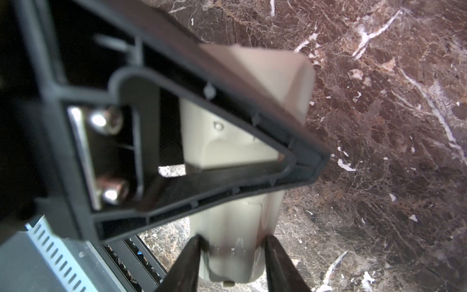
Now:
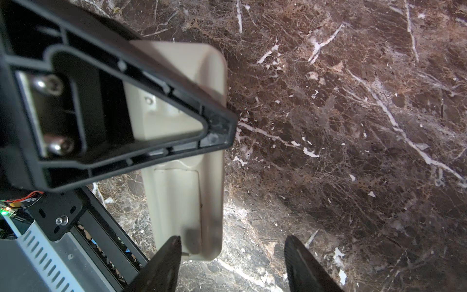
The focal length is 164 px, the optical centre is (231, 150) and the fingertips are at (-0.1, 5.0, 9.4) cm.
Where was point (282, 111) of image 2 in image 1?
[316, 114]
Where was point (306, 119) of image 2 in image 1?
[344, 126]
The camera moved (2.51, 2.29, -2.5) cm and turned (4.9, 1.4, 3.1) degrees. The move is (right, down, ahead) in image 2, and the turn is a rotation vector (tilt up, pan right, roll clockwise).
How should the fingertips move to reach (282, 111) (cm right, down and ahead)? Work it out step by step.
In image 1: (316, 114)
Lens distortion: small
Corrected for the turn = (316, 114) rotated by (-4.9, -1.4, -3.1) degrees = (308, 125)
Parallax in x = 308 − 282 = 26 px
Pixels from centre = 308 − 231 = 77 px
Depth = (focal length × move right − pixels from centre × move ahead) ÷ parallax = (164 × 2.51 − 77 × (-2.5)) ÷ 26 = (411.64 − (-192.5)) ÷ 26 = 604.14 ÷ 26 = 23.2 cm
Right of the camera ≈ 7.2 cm
Down from the camera ≈ -5.3 cm
From the fingertips = (right, down, depth) − fingertips = (7.2, -5.3, 23.2) − (-0.1, 5.0, 9.4) = (7.3, -10.3, 13.8) cm
Is that point where the fingertips would close? no
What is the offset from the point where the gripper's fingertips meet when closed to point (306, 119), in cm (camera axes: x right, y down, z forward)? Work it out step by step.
In image 1: (344, 126)
Lens distortion: small
Corrected for the turn = (344, 126) rotated by (-4.9, -1.4, -3.1) degrees = (336, 135)
Parallax in x = 336 − 306 = 30 px
Pixels from centre = 336 − 231 = 105 px
Depth = (focal length × move right − pixels from centre × move ahead) ÷ parallax = (164 × 2.51 − 105 × (-2.5)) ÷ 30 = (411.64 − (-262.5)) ÷ 30 = 674.14 ÷ 30 = 22.5 cm
Right of the camera ≈ 10.3 cm
Down from the camera ≈ -4.1 cm
From the fingertips = (right, down, depth) − fingertips = (10.3, -4.1, 22.5) − (-0.1, 5.0, 9.4) = (10.4, -9.1, 13.1) cm
Is that point where the fingertips would close? no
